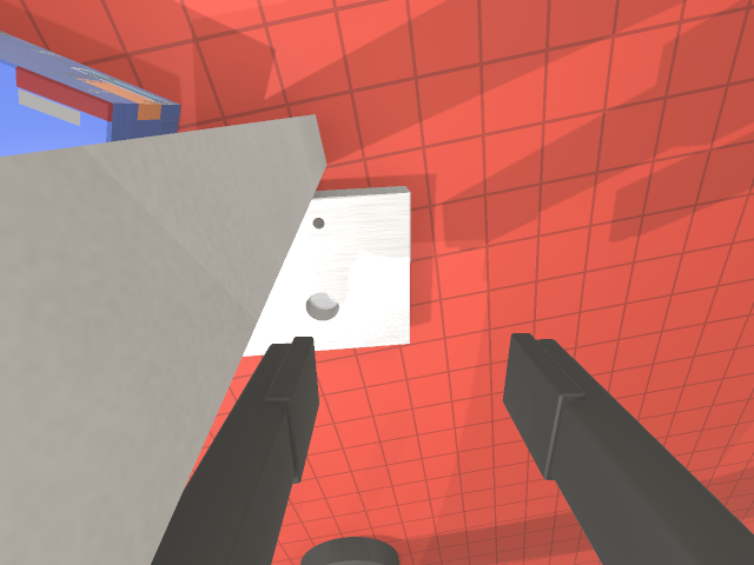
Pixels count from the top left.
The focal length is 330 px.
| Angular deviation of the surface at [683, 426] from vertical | 90° |
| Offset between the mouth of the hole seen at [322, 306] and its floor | 10 mm |
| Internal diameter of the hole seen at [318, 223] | 5 mm |
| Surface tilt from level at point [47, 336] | 90° |
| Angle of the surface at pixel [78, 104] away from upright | 90° |
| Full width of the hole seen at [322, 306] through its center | 16 mm |
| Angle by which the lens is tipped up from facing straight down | 28° |
